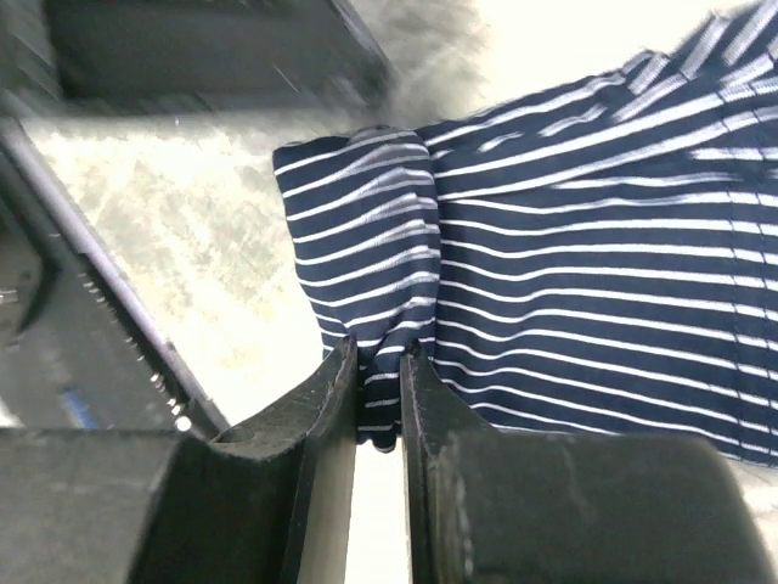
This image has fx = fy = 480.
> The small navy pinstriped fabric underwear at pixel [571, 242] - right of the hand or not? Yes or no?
yes
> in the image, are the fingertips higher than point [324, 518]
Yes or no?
yes
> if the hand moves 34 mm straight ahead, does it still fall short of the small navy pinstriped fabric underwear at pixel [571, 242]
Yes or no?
no
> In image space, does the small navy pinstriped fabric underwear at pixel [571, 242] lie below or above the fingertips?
above
